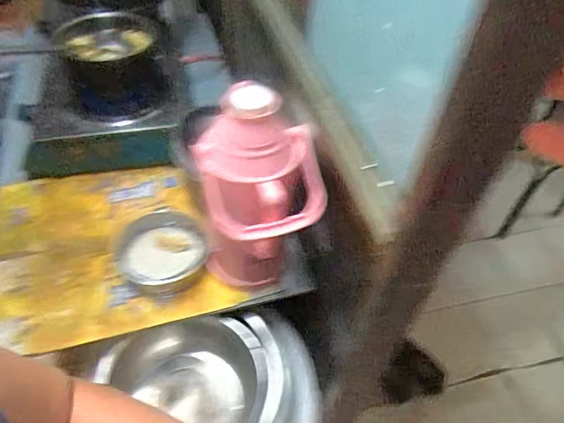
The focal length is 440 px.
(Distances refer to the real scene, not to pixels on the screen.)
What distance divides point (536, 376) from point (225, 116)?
1596mm

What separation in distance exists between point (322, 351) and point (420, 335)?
33.90 inches

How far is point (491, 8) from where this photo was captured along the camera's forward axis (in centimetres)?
70.2

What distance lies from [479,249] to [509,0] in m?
1.420

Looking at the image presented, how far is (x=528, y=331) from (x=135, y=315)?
1538mm

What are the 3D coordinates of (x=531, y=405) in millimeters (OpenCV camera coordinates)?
(877, 682, 1539)

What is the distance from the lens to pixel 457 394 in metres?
1.570

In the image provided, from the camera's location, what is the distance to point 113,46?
0.880 metres

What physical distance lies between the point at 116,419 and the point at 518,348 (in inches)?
66.57

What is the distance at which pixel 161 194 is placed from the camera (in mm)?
942

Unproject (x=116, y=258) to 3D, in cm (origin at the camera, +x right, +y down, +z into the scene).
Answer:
(-31.6, 9.0, 83.5)

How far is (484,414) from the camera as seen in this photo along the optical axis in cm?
153.5

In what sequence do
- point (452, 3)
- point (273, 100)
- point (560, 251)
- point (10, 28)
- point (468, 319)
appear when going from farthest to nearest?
point (560, 251) → point (468, 319) → point (10, 28) → point (452, 3) → point (273, 100)

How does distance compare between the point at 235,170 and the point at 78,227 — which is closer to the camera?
the point at 235,170

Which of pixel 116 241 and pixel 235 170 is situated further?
pixel 116 241

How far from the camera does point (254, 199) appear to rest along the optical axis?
24.26 inches

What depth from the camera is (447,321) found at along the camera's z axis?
5.565 feet

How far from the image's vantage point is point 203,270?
2.606 feet

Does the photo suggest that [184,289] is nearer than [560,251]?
Yes

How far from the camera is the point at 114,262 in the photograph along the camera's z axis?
82.8cm

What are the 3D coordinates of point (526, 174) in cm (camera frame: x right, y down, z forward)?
(101.3, -15.3, 181.6)

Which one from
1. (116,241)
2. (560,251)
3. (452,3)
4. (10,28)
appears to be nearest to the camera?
(452,3)

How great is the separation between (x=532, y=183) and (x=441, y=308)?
0.661 m
